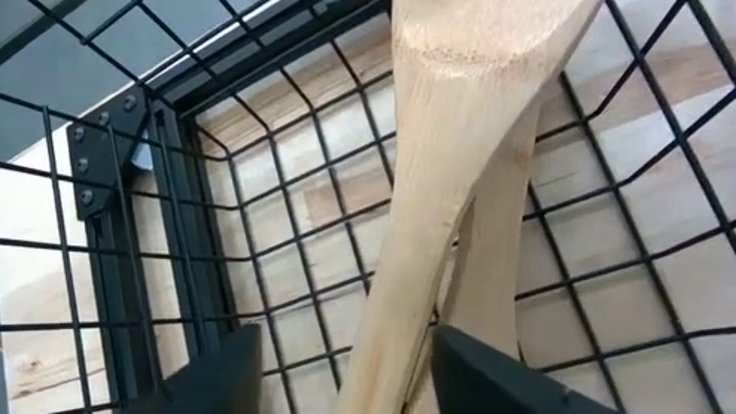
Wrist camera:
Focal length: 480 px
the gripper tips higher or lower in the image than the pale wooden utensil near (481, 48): Lower.
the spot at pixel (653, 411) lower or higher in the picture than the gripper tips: Lower.
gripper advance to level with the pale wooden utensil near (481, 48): 1.9 in.
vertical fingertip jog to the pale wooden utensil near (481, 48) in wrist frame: Up by 2.7 in.
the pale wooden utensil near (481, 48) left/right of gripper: Right.
